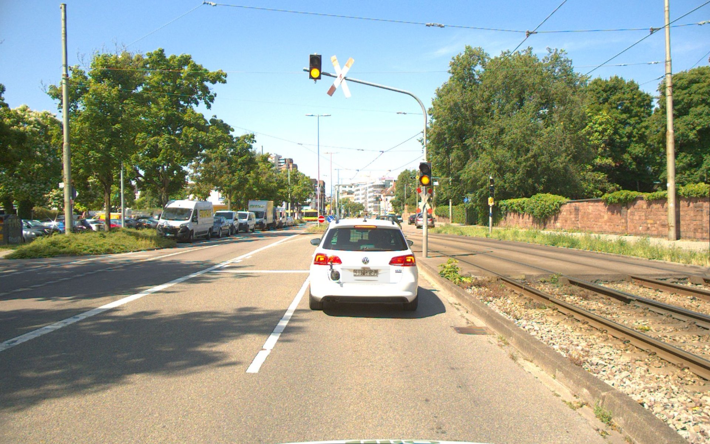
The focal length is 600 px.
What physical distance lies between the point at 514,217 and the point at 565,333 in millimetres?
47935

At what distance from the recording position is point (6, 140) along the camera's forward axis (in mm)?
32477

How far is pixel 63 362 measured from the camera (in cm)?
618

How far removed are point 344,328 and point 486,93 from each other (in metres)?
57.4

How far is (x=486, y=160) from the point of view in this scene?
58.5m

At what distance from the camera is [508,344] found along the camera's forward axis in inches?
292

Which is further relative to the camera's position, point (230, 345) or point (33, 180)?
point (33, 180)

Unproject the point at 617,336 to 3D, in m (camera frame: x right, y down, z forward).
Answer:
(3.27, 1.43, 7.61)

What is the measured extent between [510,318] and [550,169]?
182 ft

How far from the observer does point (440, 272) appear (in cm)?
1443

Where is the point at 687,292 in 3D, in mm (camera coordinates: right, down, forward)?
(6383, 1369, 11661)

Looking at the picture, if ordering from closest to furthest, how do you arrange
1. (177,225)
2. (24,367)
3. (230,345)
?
(24,367) < (230,345) < (177,225)

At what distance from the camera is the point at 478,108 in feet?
200

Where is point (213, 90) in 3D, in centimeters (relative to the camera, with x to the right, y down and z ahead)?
(-1029, -854, 4177)

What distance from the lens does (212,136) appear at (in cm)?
4032

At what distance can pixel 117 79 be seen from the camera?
30975 mm

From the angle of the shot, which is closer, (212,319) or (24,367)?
(24,367)

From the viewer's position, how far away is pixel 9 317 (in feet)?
29.9

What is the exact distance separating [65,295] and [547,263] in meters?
12.1

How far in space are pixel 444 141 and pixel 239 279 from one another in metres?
54.2

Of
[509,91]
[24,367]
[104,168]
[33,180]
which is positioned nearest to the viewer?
[24,367]

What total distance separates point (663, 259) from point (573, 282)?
5378 mm

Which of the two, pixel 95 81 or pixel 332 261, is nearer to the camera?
pixel 332 261
